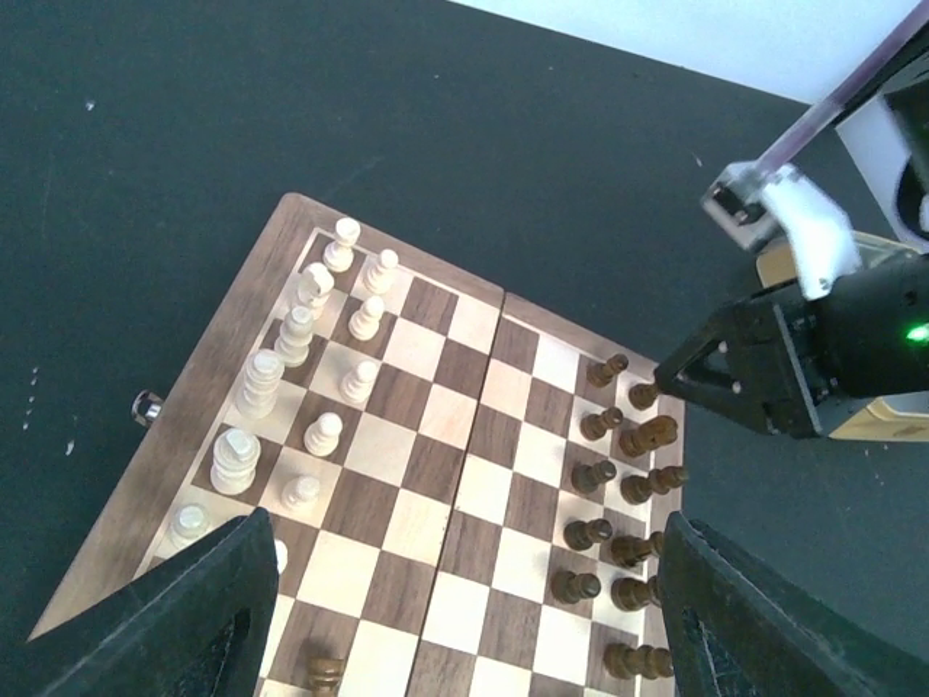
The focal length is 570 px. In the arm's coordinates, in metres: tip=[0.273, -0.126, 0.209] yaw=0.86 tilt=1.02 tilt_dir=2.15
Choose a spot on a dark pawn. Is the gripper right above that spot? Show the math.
Dark pawn: pixel (582, 536)
Going straight down, the gripper lands at: (299, 618)
Gap right in the image ≈ 0.137 m
Gap up in the image ≈ 0.044 m
Image right, in the arm's axes = (cos(yaw), sin(yaw)) = (cos(0.86), sin(0.86)) = (0.652, 0.758)
Image up, in the arm's axes = (-sin(yaw), cos(yaw)) = (-0.758, 0.652)
Move = gap right × image right + gap up × image up = 0.137 × (0.652, 0.758) + 0.044 × (-0.758, 0.652) = (0.056, 0.133) m
Goal = tip + move = (0.273, -0.126) + (0.056, 0.133) = (0.329, 0.007) m
Distance to move = √(0.056² + 0.133²) = 0.144 m
Lined up (within 0.02 m)? 0.144 ≥ 0.02, so no
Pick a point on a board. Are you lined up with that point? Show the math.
Board: pixel (427, 551)
Going straight down, the gripper lands at: (299, 618)
Gap right in the image ≈ 0.056 m
Gap up in the image ≈ 0.032 m
Image right, in the arm's axes = (cos(yaw), sin(yaw)) = (cos(0.86), sin(0.86)) = (0.652, 0.758)
Image up, in the arm's axes = (-sin(yaw), cos(yaw)) = (-0.758, 0.652)
Move = gap right × image right + gap up × image up = 0.056 × (0.652, 0.758) + 0.032 × (-0.758, 0.652) = (0.012, 0.063) m
Goal = tip + move = (0.273, -0.126) + (0.012, 0.063) = (0.285, -0.063) m
Distance to move = √(0.012² + 0.063²) = 0.064 m
Lined up (within 0.02 m)? 0.064 ≥ 0.02, so no
